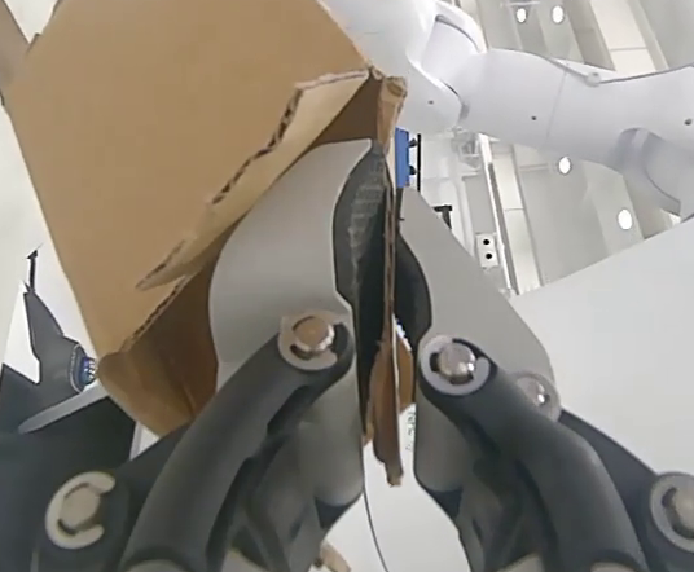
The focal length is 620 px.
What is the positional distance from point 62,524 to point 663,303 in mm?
415

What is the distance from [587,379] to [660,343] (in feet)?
0.176

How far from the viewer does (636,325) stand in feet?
1.355

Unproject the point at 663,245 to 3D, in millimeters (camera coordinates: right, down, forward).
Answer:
(231, -28, 437)

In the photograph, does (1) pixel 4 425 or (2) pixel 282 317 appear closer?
(2) pixel 282 317

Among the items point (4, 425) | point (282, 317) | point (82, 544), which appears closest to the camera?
point (82, 544)

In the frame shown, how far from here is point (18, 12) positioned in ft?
1.285

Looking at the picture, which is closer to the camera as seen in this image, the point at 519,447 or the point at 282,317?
the point at 519,447

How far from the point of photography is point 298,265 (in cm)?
10.1

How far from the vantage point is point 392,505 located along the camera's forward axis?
44.1 cm

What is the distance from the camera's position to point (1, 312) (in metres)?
0.379

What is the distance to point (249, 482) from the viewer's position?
78mm

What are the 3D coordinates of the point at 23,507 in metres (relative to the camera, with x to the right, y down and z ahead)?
(-0.357, 0.244, 0.735)

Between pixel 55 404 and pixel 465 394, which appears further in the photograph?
pixel 55 404

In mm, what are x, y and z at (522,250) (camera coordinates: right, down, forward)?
(1552, -310, 5423)

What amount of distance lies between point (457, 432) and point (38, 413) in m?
0.868

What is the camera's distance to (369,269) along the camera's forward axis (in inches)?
4.53

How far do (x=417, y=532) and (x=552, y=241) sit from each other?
527.7cm

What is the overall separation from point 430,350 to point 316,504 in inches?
1.11

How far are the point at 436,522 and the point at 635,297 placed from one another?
20.4 centimetres

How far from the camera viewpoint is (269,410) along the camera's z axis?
0.082m

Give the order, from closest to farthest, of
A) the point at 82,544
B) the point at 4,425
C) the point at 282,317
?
the point at 82,544
the point at 282,317
the point at 4,425

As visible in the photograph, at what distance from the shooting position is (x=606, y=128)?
53.5cm
